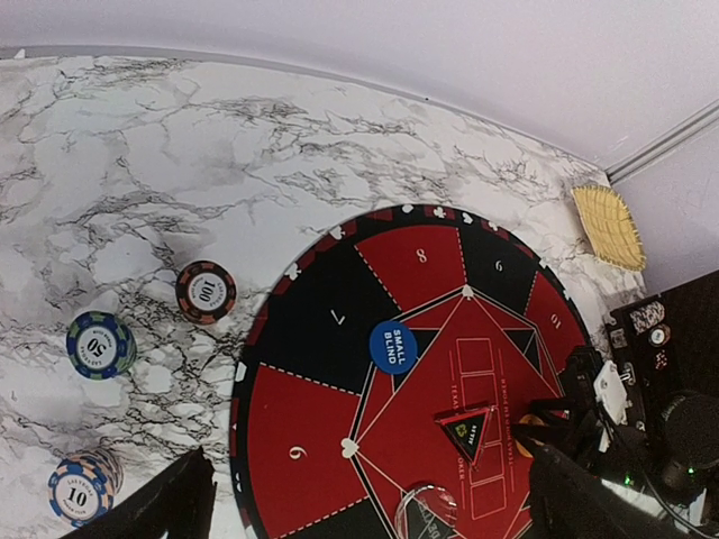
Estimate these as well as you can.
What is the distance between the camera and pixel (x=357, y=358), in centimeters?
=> 31.8 centimetres, roughly.
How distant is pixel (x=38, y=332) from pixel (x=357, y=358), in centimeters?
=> Best guess: 26.5 centimetres.
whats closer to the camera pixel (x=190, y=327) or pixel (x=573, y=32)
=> Pixel (x=190, y=327) is in front.
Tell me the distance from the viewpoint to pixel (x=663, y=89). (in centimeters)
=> The depth is 47.7 centimetres.
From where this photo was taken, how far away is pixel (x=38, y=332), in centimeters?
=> About 21.2 centimetres.
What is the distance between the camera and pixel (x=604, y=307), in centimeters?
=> The camera is 52.2 centimetres from pixel (x=604, y=307).
